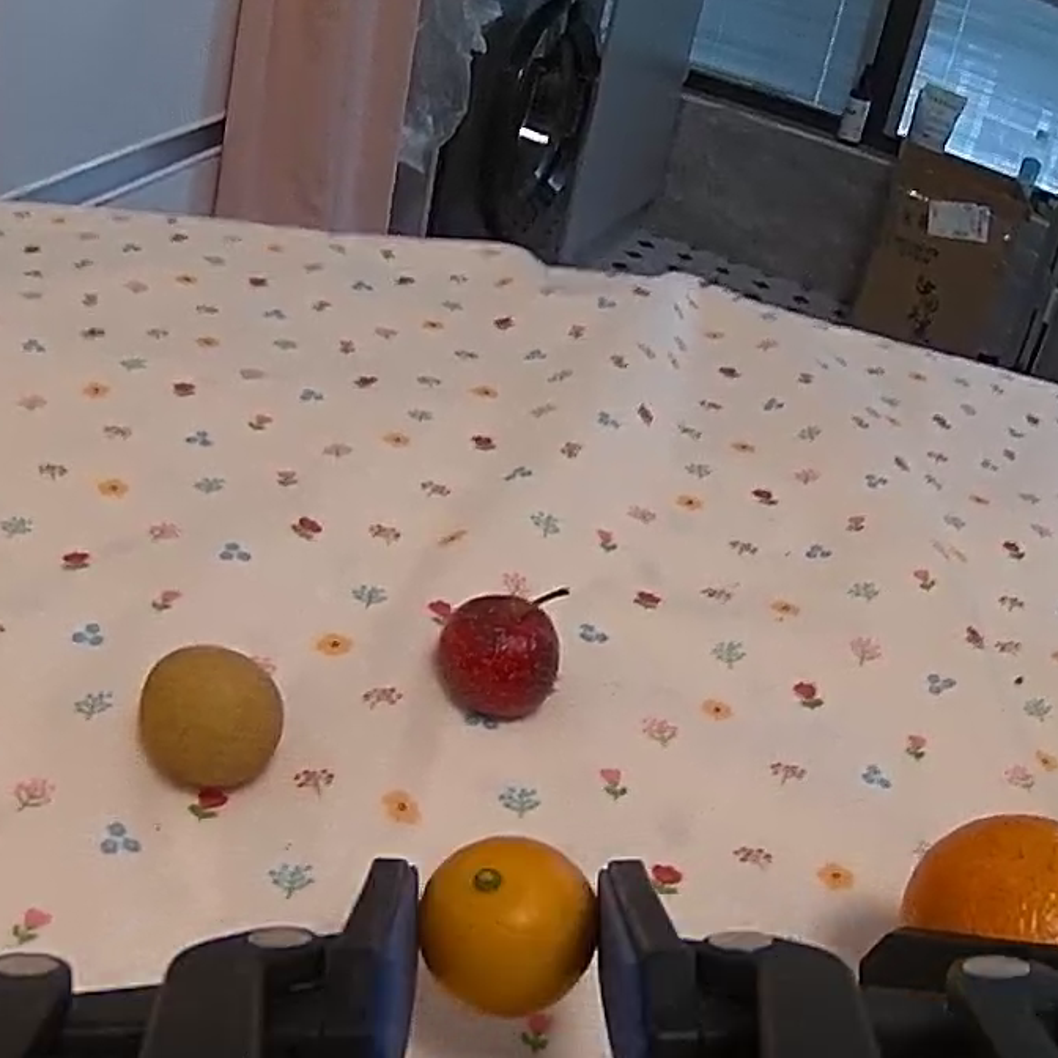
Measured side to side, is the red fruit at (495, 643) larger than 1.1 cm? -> yes
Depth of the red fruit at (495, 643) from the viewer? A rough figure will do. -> ~24 cm
